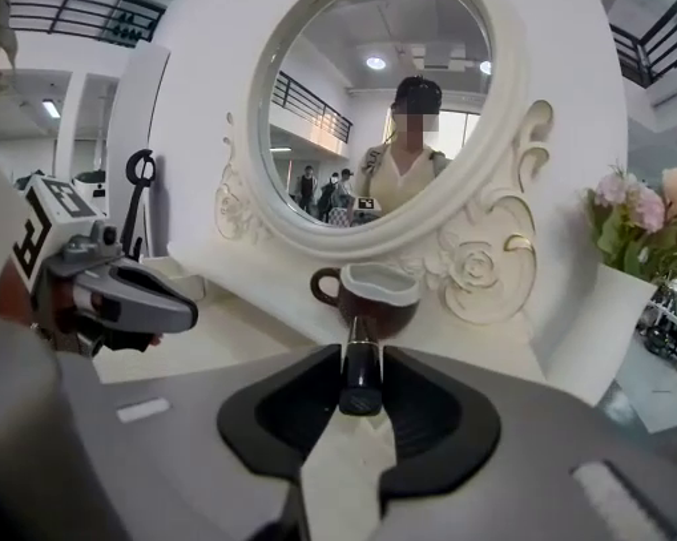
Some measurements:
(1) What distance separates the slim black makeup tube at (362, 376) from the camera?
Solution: 0.094 metres
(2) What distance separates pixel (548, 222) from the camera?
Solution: 0.161 metres
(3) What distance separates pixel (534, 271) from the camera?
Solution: 0.180 metres
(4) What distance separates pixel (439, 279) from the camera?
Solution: 0.252 metres
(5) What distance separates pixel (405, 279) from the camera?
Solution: 0.255 metres
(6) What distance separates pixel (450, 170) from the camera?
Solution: 0.199 metres
